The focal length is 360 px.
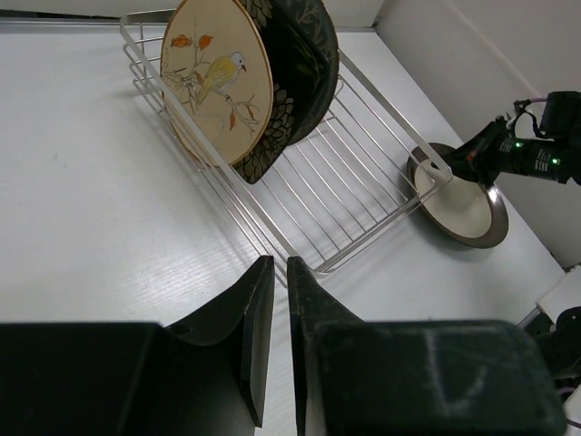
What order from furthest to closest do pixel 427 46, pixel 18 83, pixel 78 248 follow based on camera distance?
1. pixel 427 46
2. pixel 18 83
3. pixel 78 248

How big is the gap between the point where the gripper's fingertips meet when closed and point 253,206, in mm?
253

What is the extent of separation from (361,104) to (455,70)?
27.3 cm

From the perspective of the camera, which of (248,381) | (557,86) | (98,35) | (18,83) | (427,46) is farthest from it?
(427,46)

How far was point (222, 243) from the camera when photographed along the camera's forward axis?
449 millimetres

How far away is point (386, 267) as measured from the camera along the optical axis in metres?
0.536

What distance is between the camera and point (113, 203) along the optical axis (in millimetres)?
420

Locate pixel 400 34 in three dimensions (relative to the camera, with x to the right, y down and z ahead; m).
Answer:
(0.269, -0.472, 0.879)

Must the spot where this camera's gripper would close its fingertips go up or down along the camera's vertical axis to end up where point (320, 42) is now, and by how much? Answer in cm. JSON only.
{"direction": "up", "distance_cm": 20.2}

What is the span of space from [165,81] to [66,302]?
300mm

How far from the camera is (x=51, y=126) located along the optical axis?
43.7 cm

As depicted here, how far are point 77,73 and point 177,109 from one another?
192mm

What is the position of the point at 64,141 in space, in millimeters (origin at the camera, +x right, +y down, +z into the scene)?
(-282, -101, 434)

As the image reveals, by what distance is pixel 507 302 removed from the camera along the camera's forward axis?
59.4 centimetres

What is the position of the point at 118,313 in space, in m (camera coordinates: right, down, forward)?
(-0.181, 0.094, 0.366)

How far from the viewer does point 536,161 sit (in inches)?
19.99

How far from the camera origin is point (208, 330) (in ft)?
0.240

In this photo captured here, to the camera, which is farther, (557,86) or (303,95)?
(557,86)

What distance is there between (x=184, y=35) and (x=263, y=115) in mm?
157

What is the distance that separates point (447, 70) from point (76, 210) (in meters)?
0.805

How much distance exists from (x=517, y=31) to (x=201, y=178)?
673 millimetres

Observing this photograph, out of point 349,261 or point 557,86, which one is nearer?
point 349,261

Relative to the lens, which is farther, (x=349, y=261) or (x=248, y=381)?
(x=349, y=261)

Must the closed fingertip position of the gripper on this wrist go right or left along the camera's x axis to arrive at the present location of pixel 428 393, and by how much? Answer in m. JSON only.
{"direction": "right", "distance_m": 0.017}

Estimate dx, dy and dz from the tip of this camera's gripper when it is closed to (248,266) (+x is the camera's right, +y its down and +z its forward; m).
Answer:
(-0.051, 0.038, 0.299)

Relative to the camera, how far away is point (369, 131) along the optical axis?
0.672m

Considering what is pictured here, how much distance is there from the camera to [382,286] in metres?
0.516
